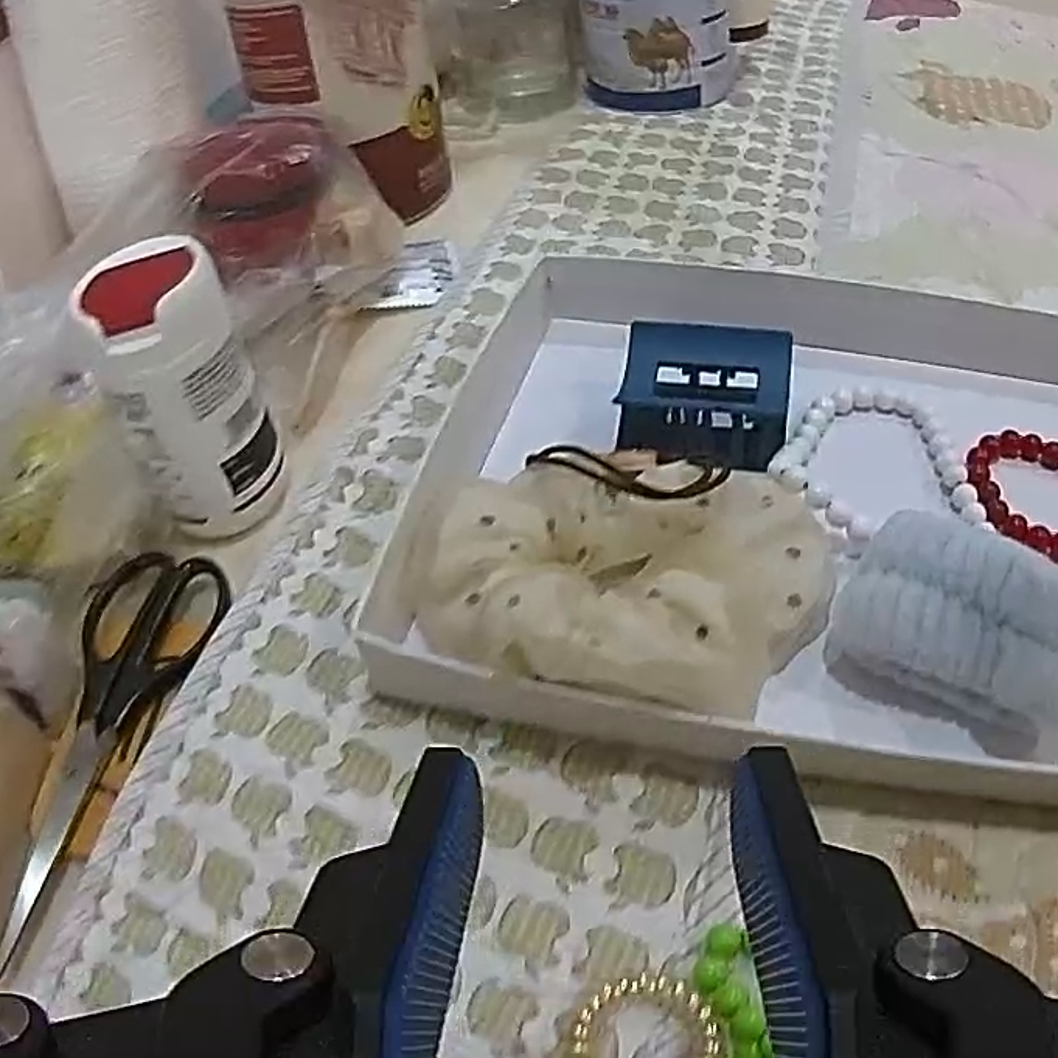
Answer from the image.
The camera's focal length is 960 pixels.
Q1. quick q: the cream scrunchie located at (611,584) or the grey-blue scrunchie located at (965,647), which is smaller in real life?
A1. grey-blue scrunchie

Q2. Relative to the paper towel roll, tell me if the cream scrunchie located at (611,584) is right or left in the image.
A2. right

Q3. Image-space vertical direction needed to move the paper towel roll onto the cream scrunchie located at (611,584): up or down?
A3. down

Q4. In the image, to move the grey-blue scrunchie located at (965,647) to the paper towel roll, is the direction down or up?
A4. up

Q5. Taking the grey-blue scrunchie located at (965,647) as the reference point, is the paper towel roll to the right or to the left in the picture?
A5. left

